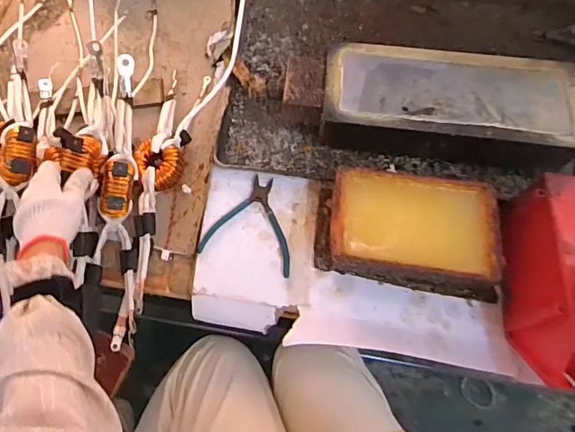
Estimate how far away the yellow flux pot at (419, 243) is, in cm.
60.3
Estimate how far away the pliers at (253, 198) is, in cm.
65.5
